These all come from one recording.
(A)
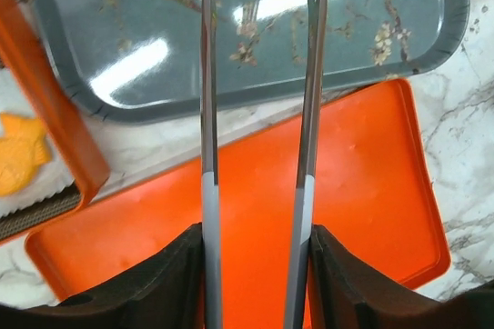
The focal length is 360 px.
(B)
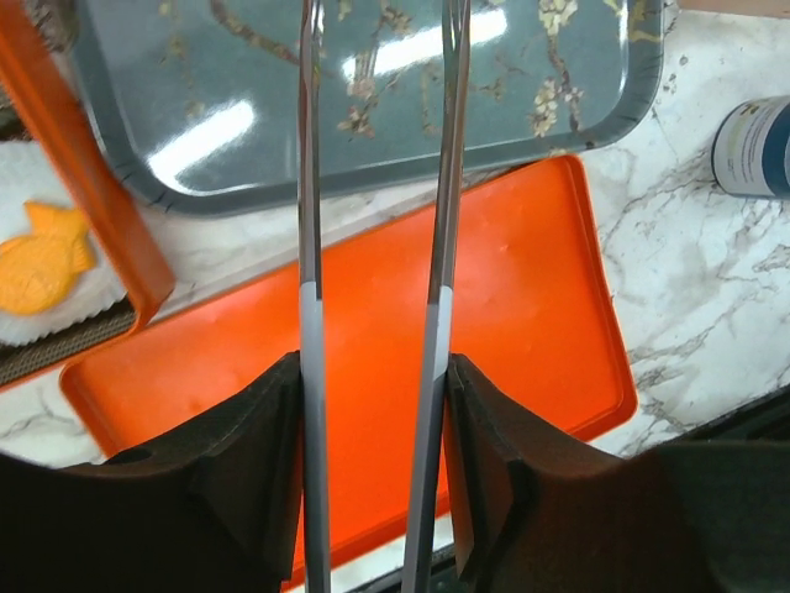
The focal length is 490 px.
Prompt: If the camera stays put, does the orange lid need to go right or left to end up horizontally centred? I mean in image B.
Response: Left

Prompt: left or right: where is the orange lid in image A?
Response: Right

